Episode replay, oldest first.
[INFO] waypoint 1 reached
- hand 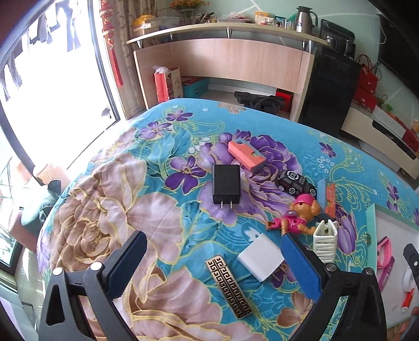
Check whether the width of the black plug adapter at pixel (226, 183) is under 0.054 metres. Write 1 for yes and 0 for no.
1
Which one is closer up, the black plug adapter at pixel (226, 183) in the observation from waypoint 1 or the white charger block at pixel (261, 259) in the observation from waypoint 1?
The white charger block is nearer the lens.
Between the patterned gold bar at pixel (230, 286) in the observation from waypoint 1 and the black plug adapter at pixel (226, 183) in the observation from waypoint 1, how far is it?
Estimated: 0.130 metres.
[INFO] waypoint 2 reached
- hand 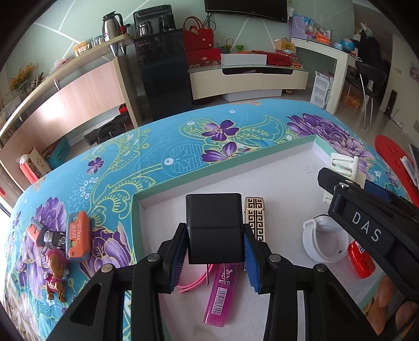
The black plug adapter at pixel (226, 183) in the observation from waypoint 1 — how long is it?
Best guess, 0.058 metres.
